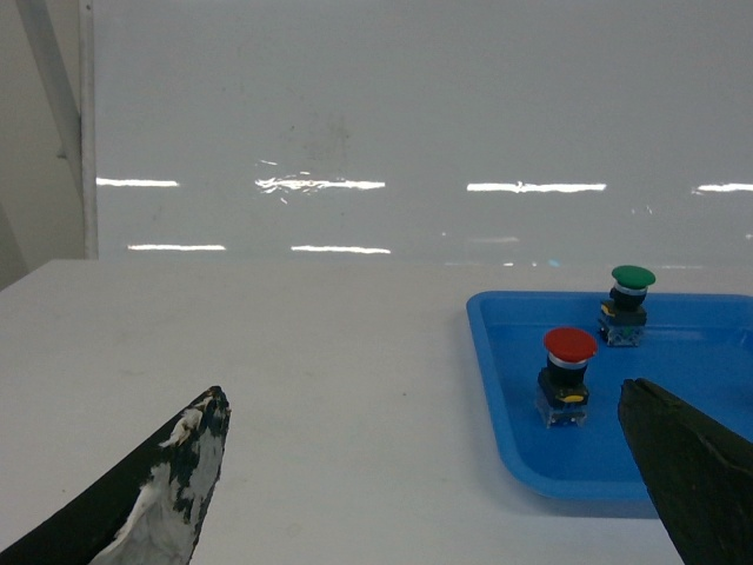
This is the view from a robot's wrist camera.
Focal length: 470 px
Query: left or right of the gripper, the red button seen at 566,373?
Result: Right
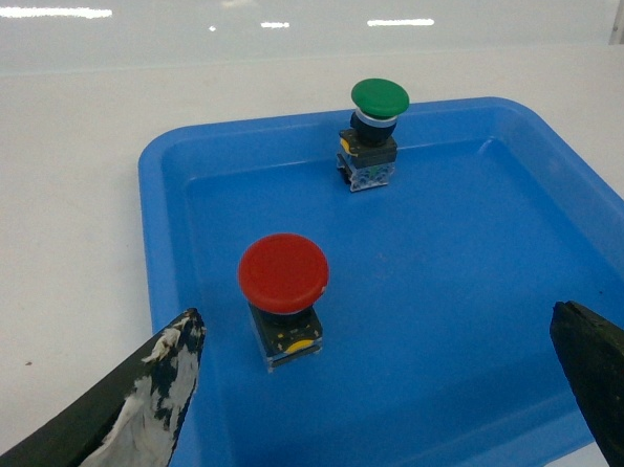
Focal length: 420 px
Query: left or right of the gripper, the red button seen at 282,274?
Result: Left
